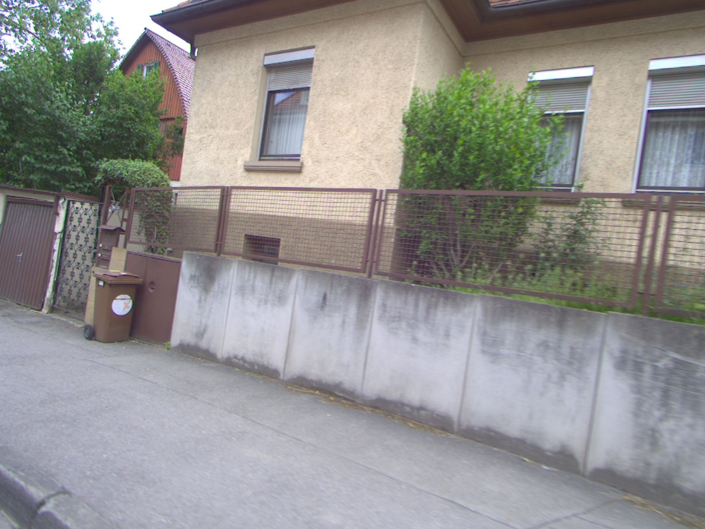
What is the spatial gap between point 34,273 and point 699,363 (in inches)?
383

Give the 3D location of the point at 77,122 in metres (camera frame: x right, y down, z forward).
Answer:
(-5.86, -2.91, 9.61)

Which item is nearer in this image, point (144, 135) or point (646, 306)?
point (646, 306)

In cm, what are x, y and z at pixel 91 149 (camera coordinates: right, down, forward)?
(-622, -263, 1070)

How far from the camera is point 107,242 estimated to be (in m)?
7.02

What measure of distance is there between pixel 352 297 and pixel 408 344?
76 cm

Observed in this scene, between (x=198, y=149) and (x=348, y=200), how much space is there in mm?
3463

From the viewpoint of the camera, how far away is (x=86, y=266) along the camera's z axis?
8.11m

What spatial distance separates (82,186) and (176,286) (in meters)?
5.96

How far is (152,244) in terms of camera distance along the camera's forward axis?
23.2 feet

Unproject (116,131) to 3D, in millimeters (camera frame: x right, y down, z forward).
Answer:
(-5382, -2921, 10238)

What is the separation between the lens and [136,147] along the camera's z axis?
11474mm

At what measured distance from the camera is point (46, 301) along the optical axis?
787cm

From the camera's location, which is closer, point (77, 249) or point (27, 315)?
point (27, 315)

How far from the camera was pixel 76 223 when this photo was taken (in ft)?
26.1

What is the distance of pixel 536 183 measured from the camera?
4974mm

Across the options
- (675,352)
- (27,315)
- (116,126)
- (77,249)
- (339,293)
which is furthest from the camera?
(116,126)

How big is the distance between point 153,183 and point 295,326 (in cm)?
393

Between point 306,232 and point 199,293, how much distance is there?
66.8 inches

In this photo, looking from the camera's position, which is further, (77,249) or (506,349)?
(77,249)

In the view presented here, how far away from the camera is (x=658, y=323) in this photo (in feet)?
9.87

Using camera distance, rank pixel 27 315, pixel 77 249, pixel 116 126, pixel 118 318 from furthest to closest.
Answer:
pixel 116 126 > pixel 77 249 > pixel 27 315 > pixel 118 318

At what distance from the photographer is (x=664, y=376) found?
2.97 metres
